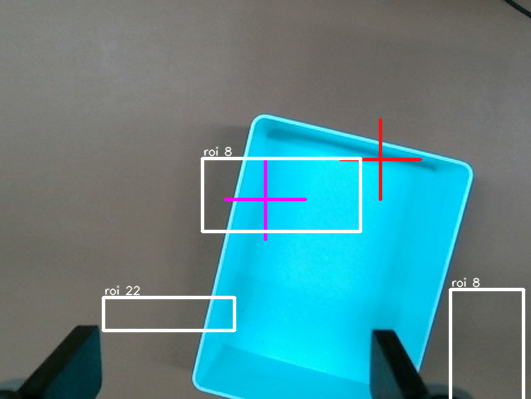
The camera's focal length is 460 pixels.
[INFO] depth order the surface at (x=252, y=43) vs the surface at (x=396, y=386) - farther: the surface at (x=252, y=43)
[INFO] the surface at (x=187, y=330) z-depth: 64cm
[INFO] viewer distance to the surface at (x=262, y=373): 60cm
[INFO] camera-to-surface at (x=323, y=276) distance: 61cm
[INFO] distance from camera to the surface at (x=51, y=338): 66cm
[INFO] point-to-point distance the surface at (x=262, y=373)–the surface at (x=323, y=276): 14cm
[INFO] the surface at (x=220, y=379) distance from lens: 56cm
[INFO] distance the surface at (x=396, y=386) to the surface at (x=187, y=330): 55cm
